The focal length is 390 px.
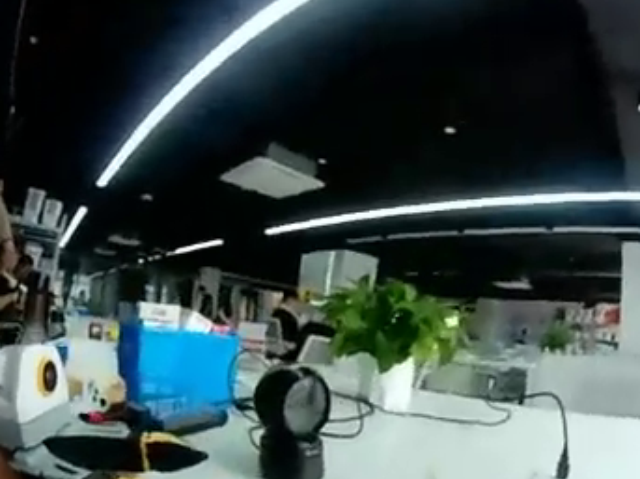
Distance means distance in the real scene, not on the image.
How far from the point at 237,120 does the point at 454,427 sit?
352.5cm

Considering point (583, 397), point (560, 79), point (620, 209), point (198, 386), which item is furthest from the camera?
point (620, 209)

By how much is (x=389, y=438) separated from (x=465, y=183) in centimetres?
372.4

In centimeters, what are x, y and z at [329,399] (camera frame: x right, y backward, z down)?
(0.5, -44.8, 18.9)

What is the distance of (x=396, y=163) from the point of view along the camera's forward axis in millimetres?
3889

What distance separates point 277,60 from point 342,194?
2.285 m

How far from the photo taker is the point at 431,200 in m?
4.289

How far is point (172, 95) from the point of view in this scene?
116.43 inches

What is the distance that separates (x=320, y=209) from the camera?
5.277m

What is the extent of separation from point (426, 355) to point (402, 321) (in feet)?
0.310

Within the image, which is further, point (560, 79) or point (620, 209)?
point (620, 209)

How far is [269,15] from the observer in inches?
80.83

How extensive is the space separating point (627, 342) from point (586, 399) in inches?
169.42

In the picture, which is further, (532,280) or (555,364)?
(532,280)

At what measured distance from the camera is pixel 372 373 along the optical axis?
91.1 centimetres

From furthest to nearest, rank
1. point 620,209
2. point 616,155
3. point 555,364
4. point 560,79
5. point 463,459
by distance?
point 620,209 → point 616,155 → point 560,79 → point 555,364 → point 463,459

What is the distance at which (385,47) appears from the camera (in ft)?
8.079

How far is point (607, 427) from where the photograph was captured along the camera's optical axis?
61.3 cm

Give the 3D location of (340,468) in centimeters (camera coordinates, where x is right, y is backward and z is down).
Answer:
(1.1, -45.3, 29.2)

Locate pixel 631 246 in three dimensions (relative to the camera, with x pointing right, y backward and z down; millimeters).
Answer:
(4008, -4030, -64)

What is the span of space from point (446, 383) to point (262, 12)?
3.958m

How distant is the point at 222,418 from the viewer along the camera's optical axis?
61.8 centimetres
